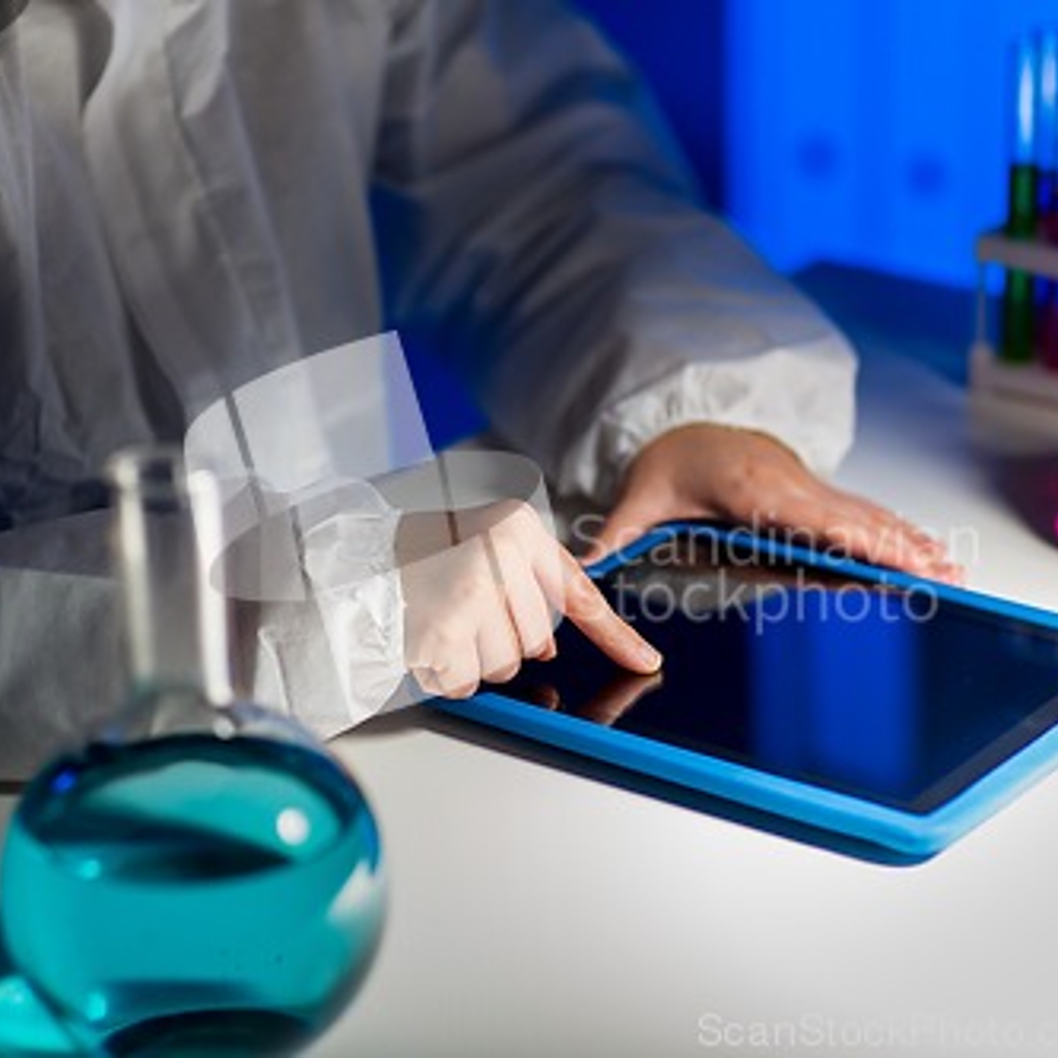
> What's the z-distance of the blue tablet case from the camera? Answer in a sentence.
The camera sees the blue tablet case at a depth of 123 cm.
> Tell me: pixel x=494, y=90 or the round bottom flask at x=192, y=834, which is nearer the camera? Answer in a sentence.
Between pixel x=494, y=90 and the round bottom flask at x=192, y=834, the lens is nearest to the round bottom flask at x=192, y=834.
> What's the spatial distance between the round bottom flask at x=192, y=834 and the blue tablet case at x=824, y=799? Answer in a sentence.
The vector from the round bottom flask at x=192, y=834 to the blue tablet case at x=824, y=799 has a length of 26 cm.
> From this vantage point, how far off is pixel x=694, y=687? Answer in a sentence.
The camera sees pixel x=694, y=687 at a depth of 131 cm.
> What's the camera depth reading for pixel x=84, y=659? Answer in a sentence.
Seen from the camera, pixel x=84, y=659 lies at a depth of 127 cm.
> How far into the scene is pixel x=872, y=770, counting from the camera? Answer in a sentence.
Measured from the camera, pixel x=872, y=770 is 125 cm away.
